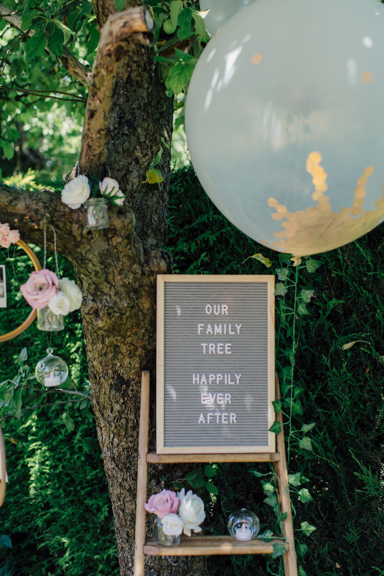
Looking at the white rose at 190,511 and the spot at 330,28, the camera sits closer to the spot at 330,28.
Straight-line distance, the wooden frame of sign at 215,364 to the ladder step at 209,547: 0.45 m.
Along the camera's viewing axis, the pink rose at 40,288 is 1.49 m out.
Comparing the hanging glass bauble at 51,369 with the cut branch stub at 106,80, the object at greater depth is the hanging glass bauble.
